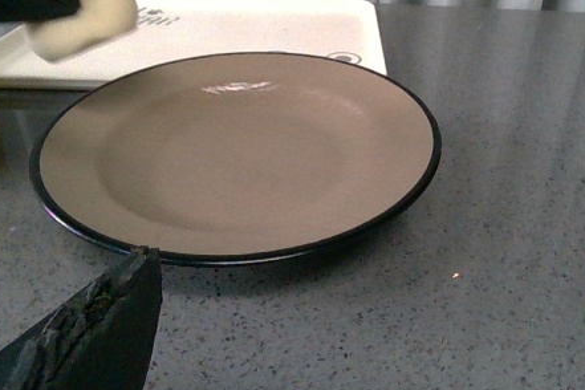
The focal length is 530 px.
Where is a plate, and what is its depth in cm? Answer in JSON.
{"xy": [243, 153], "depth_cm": 35.0}
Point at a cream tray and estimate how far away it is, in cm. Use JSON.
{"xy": [256, 24], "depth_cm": 62.6}
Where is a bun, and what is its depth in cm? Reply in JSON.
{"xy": [84, 12], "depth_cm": 28.5}
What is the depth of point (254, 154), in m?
0.350
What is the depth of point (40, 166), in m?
0.270
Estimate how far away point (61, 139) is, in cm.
30.0
